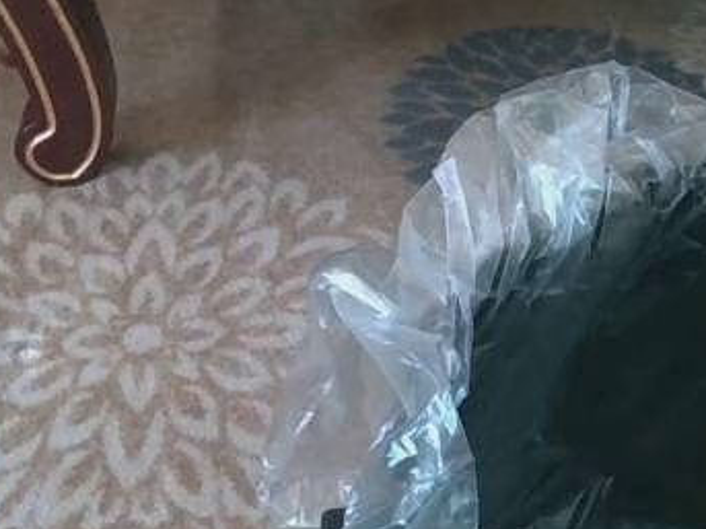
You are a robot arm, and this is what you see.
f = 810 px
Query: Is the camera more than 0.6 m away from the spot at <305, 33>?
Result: yes
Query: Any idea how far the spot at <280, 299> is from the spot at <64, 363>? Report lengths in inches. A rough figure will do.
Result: about 7 in
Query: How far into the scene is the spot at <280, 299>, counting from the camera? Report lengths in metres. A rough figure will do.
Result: about 0.67 m
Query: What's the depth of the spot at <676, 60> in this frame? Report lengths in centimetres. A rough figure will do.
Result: about 93 cm
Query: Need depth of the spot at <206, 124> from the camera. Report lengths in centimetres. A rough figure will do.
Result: about 83 cm
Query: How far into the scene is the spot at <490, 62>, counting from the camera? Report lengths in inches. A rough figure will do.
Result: about 36 in
